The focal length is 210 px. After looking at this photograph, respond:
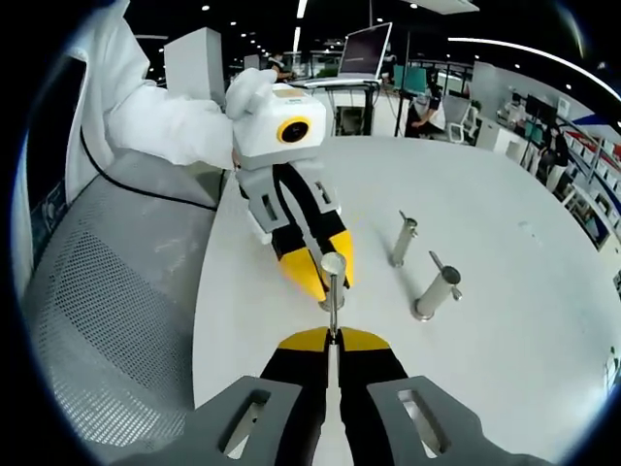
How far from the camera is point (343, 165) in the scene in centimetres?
40.3

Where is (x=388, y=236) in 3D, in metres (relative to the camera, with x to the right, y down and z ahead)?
(0.086, -0.002, 0.259)

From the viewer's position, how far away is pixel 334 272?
0.142 meters

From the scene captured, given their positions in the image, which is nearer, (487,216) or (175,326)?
(175,326)

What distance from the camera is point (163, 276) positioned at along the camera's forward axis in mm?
204

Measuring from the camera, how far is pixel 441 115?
1.638 m

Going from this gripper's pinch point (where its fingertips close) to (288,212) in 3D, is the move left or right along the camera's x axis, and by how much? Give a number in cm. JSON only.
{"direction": "left", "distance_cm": 3.2}

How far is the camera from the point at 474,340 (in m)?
0.151

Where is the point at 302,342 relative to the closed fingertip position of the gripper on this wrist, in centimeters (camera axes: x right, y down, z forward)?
(-1.4, -1.2, -3.7)

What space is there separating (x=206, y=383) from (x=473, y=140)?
3.778m

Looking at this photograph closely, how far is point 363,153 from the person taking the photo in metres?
0.453

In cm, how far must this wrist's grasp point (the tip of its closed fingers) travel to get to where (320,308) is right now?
6.6

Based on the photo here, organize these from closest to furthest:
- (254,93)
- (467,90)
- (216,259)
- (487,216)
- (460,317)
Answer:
(254,93), (460,317), (216,259), (487,216), (467,90)

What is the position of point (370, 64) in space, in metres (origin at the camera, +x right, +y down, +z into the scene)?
(0.162, -0.589, 0.505)

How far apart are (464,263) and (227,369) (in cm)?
29.4

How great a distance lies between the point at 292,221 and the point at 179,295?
194 millimetres

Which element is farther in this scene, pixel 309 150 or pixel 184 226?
pixel 184 226

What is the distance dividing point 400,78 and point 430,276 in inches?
73.30

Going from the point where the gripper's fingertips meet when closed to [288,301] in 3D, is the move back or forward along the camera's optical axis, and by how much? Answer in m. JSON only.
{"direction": "forward", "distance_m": 0.070}

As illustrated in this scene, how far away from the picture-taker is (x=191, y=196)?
27.4 cm

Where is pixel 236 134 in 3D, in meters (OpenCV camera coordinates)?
(-0.072, -0.086, 0.146)

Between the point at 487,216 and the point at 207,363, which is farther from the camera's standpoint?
the point at 487,216

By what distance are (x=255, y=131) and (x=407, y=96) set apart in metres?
1.890

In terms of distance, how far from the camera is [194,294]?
239mm

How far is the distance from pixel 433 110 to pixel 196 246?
7.643 feet

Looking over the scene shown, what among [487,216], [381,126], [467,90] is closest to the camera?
[487,216]

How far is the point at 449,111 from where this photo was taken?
1.849 meters
